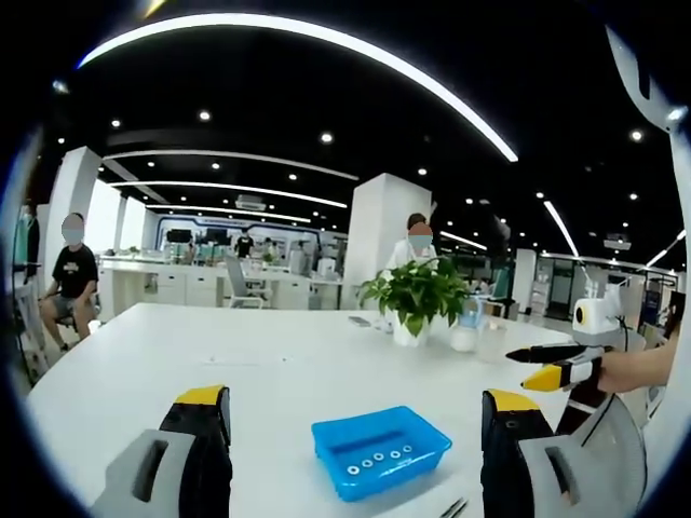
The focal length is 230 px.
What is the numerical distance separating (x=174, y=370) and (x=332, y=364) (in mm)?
415

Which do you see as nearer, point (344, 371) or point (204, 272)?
point (344, 371)

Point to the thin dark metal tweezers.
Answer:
(457, 507)

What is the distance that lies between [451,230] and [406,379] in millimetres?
4648

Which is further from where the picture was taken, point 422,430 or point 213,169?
point 213,169

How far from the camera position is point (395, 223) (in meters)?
3.131

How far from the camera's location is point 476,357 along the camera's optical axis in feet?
2.273

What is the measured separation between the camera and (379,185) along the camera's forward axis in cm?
314.0

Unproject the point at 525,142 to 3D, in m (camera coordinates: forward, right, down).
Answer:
(1.586, 1.798, -1.481)

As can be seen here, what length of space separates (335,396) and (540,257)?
5.916 metres

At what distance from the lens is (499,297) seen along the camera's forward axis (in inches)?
61.53

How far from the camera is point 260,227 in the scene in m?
4.692

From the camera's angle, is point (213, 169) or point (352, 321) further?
point (213, 169)

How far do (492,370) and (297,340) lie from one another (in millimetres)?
649

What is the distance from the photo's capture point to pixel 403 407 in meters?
0.331

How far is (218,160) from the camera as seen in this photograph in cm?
294.2

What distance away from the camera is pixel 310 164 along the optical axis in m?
3.264

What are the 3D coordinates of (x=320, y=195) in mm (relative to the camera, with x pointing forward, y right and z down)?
(4535, -777, -1810)
